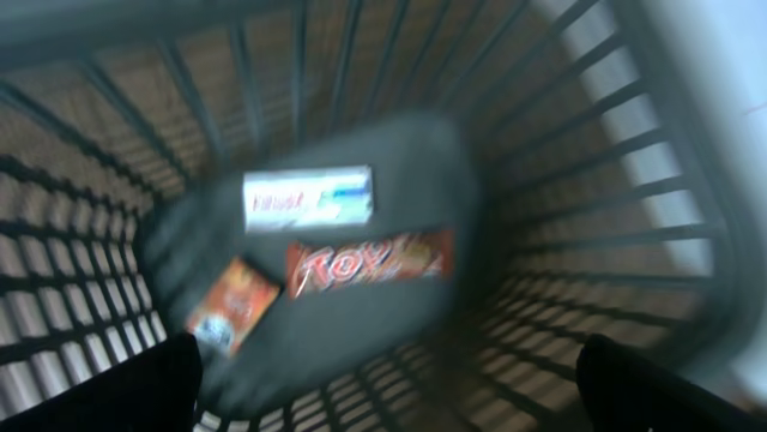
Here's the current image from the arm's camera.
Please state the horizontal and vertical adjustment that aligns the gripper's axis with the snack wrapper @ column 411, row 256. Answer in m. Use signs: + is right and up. (0.027, -0.149)
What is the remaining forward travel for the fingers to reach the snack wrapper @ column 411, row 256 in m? 0.284
